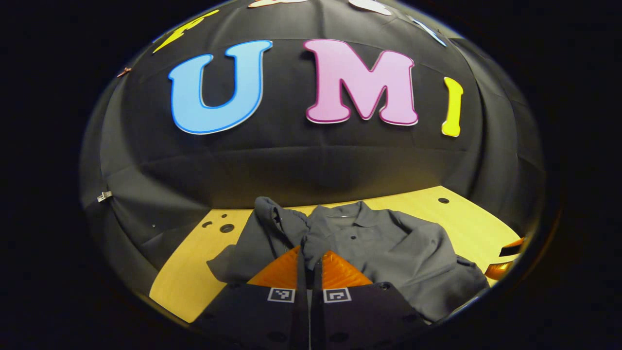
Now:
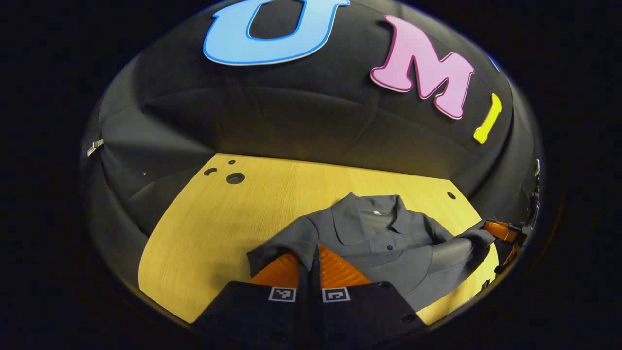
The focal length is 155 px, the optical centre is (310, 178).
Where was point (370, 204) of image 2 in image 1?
[338, 211]
